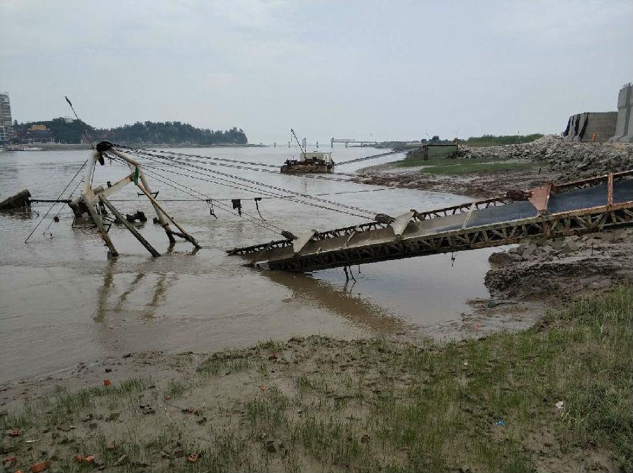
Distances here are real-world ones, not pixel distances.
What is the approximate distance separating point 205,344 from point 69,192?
42.2m

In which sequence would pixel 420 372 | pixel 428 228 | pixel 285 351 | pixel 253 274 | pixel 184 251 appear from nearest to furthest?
pixel 420 372
pixel 285 351
pixel 428 228
pixel 253 274
pixel 184 251

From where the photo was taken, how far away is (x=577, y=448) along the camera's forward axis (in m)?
4.87

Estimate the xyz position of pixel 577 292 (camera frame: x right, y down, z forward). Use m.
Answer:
(6.30, 1.36, 10.50)

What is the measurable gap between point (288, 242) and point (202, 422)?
1070 cm

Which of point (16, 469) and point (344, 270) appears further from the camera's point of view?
point (344, 270)

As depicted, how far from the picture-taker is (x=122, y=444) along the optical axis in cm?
546

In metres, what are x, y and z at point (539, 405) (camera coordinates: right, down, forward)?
(2.93, 2.23, 5.74)

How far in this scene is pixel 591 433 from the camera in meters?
5.02

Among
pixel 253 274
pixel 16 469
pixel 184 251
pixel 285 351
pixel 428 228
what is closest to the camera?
pixel 16 469

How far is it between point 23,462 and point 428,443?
4.85 metres

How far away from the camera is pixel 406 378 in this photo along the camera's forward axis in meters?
6.93

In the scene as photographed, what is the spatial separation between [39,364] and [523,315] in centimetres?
1070

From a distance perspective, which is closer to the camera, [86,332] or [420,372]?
[420,372]

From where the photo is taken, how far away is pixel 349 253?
45.2ft

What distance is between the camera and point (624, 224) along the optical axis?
385 inches

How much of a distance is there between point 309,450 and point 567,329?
18.1 feet

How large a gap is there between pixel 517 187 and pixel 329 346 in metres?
30.1

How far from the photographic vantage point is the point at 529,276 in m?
12.3

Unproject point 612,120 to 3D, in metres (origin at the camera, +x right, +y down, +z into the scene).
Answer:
(26.75, -10.47, 39.28)

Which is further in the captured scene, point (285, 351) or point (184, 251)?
point (184, 251)

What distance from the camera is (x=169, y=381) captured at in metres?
7.43

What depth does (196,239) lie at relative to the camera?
22.7 metres
